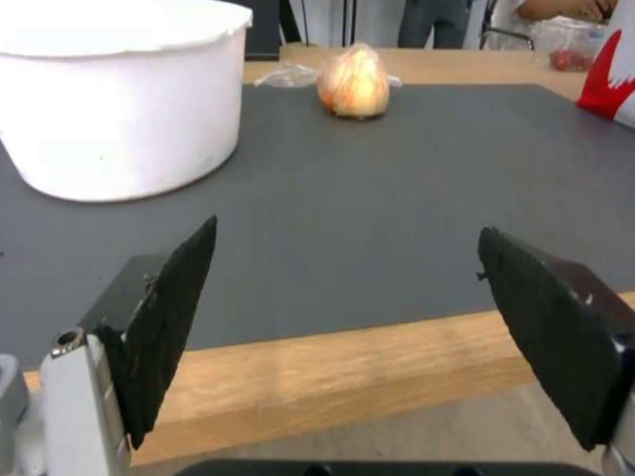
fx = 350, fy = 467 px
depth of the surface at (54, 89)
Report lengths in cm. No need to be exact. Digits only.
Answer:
21
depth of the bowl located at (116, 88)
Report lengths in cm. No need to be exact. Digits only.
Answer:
22
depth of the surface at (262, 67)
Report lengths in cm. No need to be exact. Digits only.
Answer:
59
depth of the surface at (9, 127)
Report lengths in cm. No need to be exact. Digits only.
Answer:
23
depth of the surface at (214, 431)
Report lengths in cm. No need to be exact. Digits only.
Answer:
16
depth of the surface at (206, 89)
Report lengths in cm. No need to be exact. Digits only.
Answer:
26
